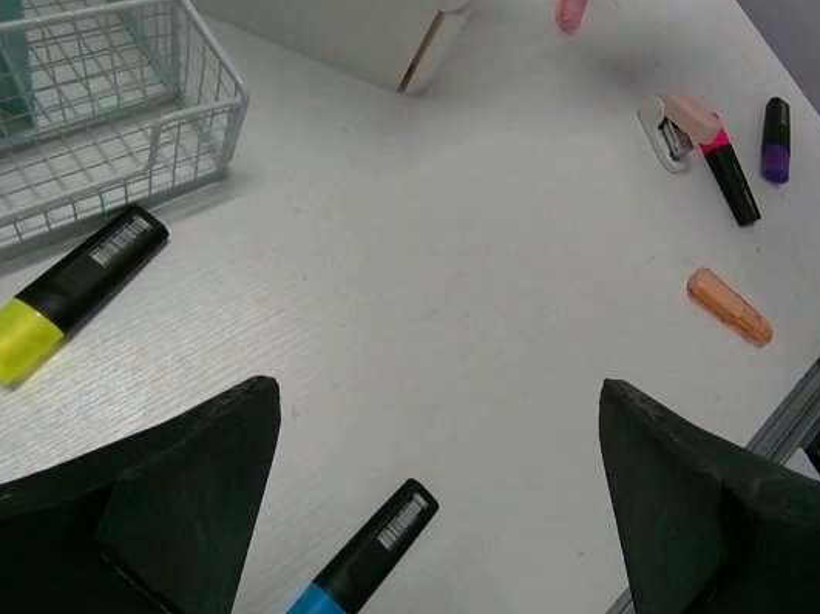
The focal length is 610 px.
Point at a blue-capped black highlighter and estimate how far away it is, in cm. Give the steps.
Pixel: (354, 577)
Endpoints: (333, 558), (373, 592)
Size in pixels = sqrt((373 - 333)^2 + (592 - 558)^2) = 52 px
Physical size: about 2.6 cm
Distance = focal length * physical size / size in pixels = 610 * 2.6 / 52 = 30.5 cm
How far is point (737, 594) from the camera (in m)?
0.075
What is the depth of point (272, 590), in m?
0.295
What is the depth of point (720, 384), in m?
0.466
